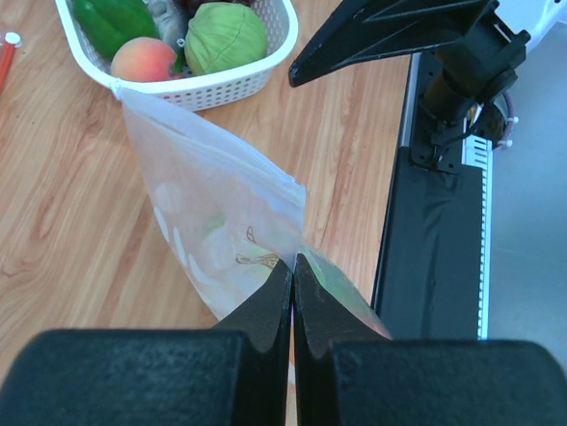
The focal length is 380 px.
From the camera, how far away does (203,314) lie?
0.389 metres

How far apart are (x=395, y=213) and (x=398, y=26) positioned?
0.327m

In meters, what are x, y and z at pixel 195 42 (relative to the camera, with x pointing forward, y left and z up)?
(0.403, 0.094, 0.181)

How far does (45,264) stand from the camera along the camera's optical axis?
1.264 ft

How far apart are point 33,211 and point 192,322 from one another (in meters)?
0.206

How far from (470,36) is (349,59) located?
31.0 centimetres

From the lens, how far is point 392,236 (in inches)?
17.51

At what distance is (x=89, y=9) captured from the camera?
38.8cm

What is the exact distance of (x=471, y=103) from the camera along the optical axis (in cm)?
45.4

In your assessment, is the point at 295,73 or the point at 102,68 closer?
the point at 295,73

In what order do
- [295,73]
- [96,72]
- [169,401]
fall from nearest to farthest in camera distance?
[169,401] → [295,73] → [96,72]

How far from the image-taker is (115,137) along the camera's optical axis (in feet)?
1.454

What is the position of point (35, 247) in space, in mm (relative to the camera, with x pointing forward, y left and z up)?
(390, 254, -36)

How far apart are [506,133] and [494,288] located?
0.223 metres

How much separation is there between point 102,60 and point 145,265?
0.799 ft

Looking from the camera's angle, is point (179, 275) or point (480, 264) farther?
point (480, 264)

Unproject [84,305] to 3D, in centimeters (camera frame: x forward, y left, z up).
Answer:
(37.7, 19.8, -9.2)

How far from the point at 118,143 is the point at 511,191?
1.639 feet

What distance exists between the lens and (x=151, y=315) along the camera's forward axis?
1.253 feet

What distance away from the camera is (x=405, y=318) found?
0.411m

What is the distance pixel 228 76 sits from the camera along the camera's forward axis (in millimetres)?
388

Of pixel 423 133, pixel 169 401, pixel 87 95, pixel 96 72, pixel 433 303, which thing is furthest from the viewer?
pixel 423 133

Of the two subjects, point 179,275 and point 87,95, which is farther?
point 87,95
